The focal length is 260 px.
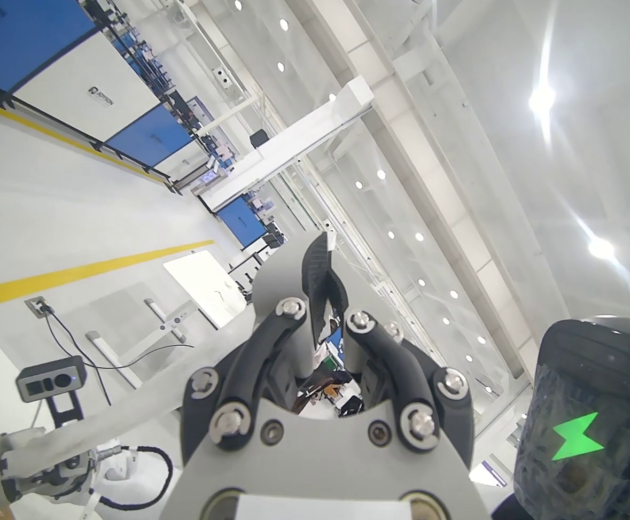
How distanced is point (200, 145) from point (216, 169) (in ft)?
4.242

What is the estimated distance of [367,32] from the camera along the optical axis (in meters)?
6.915

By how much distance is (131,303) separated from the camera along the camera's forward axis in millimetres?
2030

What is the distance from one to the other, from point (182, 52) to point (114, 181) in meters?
7.013

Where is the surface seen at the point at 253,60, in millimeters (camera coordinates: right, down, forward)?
(-2095, -6707, 8260)

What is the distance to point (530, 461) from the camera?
23.9 centimetres

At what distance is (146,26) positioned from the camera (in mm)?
6907

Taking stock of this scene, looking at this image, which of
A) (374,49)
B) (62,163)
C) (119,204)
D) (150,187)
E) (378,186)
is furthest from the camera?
(378,186)

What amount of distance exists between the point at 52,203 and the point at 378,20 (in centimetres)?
921.0

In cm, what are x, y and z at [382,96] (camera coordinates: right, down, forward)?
(200.7, -486.2, 727.8)

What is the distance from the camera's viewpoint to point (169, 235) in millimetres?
3681

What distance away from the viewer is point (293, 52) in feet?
25.556

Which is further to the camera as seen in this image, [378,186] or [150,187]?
[378,186]

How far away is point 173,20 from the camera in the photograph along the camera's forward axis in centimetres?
705.9

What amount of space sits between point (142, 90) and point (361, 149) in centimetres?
768.2

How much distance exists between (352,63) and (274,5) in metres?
3.168

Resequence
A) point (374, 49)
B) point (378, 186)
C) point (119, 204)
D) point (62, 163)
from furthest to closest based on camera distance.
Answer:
point (378, 186) → point (374, 49) → point (119, 204) → point (62, 163)

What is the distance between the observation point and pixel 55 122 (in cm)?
253.1

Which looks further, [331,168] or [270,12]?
[331,168]

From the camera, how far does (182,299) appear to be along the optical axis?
9.211 feet

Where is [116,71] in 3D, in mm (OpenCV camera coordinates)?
(-2016, -1902, 2455)

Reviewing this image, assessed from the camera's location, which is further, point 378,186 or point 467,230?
point 378,186

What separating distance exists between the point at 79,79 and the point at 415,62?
8.205m
